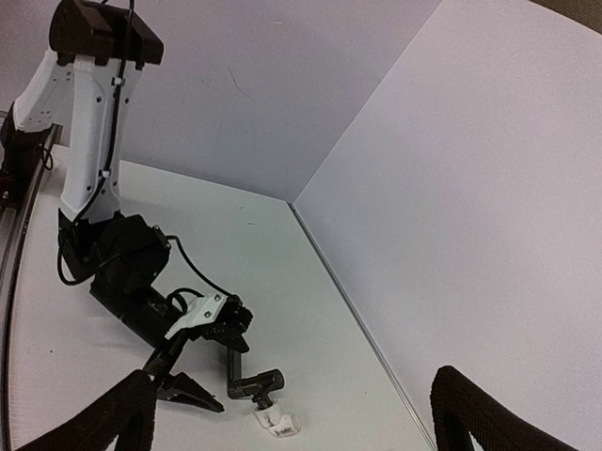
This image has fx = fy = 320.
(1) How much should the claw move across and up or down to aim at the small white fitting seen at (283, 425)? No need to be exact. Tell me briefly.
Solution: You'd go 1 inch to the left and 14 inches down.
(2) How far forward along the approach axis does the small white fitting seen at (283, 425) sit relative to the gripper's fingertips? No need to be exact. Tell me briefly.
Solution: Looks like 7 inches.
